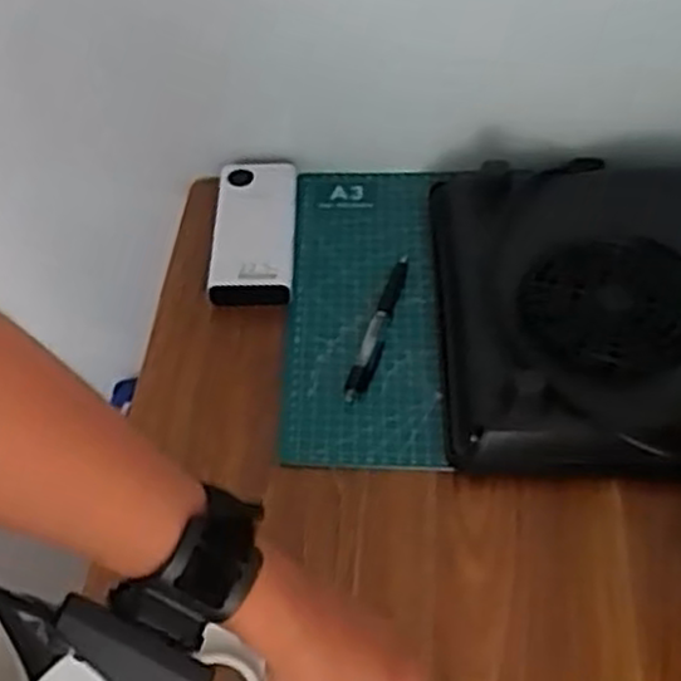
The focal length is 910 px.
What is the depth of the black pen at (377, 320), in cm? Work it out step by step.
Edge pixels: (405, 256), (351, 401)
Physical span across the view: about 12.0 cm
Apparent span = sqrt((405 - 351)^2 + (401 - 256)^2) = 155 px
Depth = focal length * physical span / apparent span = 910 * 12.0 / 155 = 70.5 cm
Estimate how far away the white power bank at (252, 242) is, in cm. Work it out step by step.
Edge pixels: (254, 162), (249, 306)
Physical span across the view: about 12.2 cm
Apparent span = sqrt((254 - 249)^2 + (306 - 162)^2) = 144 px
Depth = focal length * physical span / apparent span = 910 * 12.2 / 144 = 77.1 cm
